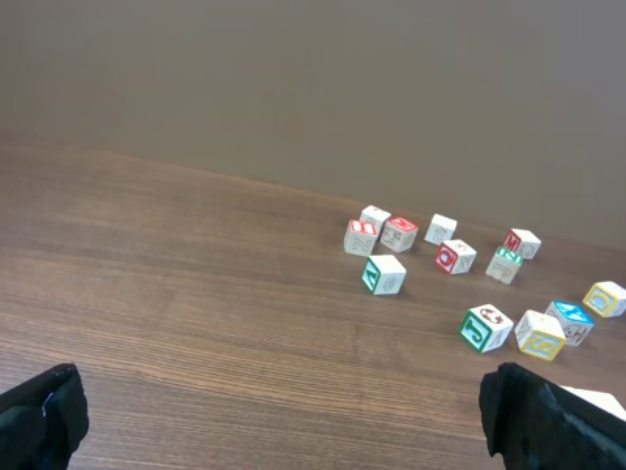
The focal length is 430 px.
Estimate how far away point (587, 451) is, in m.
0.067
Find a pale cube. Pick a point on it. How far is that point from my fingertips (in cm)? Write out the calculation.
Where the fingertips would meet: at (287, 385), depth ≈ 9.5 cm
Pale cube: at (609, 298), depth ≈ 47.2 cm
Ahead = object depth - fingertip depth = 47.2 - 9.5 = 37.7 cm
Right of the fingertips ≈ 35.9 cm
Down from the fingertips ≈ 3.7 cm
Total distance = √(ahead² + right² + down²) = √(37.7² + 35.9² + 3.7²) = 52.2 cm
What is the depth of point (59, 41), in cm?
54.4
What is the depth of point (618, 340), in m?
0.438
